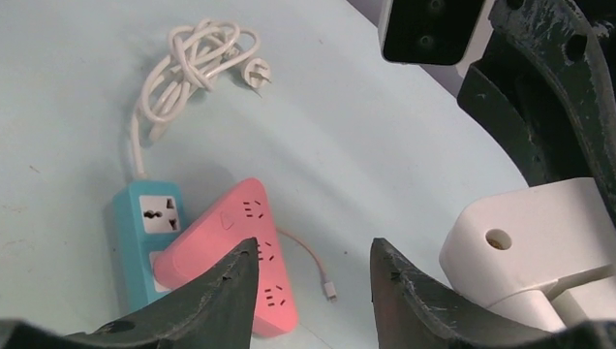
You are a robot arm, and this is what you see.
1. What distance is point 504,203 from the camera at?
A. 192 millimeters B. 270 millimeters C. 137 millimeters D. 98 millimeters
D
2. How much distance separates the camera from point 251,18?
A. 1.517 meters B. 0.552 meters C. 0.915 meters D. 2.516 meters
B
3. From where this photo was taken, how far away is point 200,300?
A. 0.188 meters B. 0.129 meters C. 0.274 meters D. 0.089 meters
D
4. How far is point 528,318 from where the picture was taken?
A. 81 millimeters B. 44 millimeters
A
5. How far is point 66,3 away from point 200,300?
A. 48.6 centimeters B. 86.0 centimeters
A
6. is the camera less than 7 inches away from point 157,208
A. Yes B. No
B
